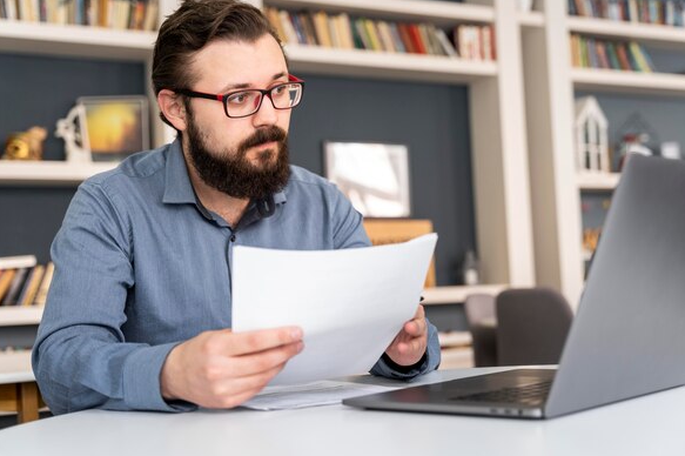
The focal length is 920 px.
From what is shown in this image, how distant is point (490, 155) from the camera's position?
534 centimetres

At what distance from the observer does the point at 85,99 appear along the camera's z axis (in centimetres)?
445

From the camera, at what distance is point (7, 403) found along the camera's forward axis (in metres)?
2.31

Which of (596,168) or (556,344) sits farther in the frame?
(596,168)

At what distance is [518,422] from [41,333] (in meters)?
0.76

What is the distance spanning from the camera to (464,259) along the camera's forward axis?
540 cm

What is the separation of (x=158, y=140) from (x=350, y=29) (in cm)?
126

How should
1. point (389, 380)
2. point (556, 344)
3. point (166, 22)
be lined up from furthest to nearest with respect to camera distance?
point (556, 344), point (166, 22), point (389, 380)

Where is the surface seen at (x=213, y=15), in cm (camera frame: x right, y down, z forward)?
(-24, -40, 171)

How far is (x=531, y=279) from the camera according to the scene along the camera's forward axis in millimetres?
5228

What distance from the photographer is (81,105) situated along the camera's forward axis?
442cm

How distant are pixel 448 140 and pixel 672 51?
1.93 m

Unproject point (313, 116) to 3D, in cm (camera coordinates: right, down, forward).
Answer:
(-16, -62, 510)

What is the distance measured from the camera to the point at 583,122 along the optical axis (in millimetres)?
5598

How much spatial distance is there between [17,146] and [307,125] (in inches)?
61.9

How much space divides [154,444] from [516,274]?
4366 millimetres

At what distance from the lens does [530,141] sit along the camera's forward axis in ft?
18.0

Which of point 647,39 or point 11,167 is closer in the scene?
point 11,167

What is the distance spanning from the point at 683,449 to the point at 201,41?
3.87 ft

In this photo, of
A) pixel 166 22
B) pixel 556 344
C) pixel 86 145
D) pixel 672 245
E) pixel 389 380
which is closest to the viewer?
pixel 672 245

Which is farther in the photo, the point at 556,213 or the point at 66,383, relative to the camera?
the point at 556,213

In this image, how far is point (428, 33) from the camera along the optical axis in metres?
5.19

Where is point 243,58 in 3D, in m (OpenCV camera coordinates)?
(-0.18, -0.32, 1.70)
